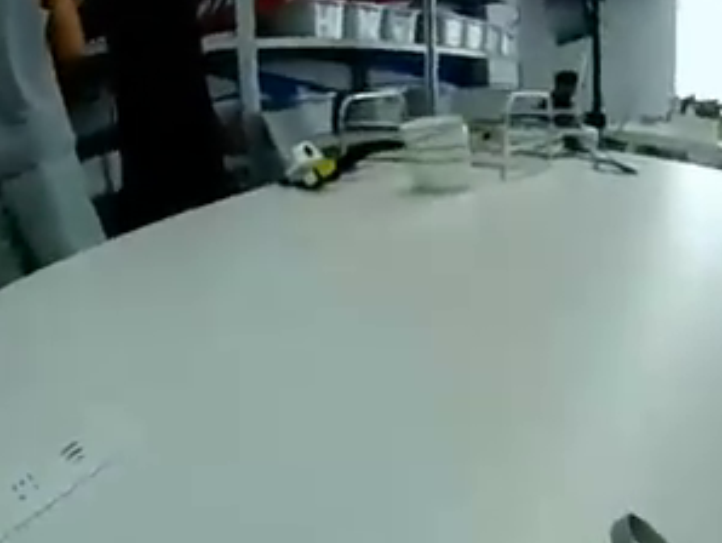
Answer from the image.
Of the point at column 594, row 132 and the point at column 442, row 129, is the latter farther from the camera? No.
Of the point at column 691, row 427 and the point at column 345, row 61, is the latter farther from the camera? Yes.
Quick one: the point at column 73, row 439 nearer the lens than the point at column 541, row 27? Yes.
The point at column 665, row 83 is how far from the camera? About 15.9 feet.
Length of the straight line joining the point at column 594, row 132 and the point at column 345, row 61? Around 8.3 feet.
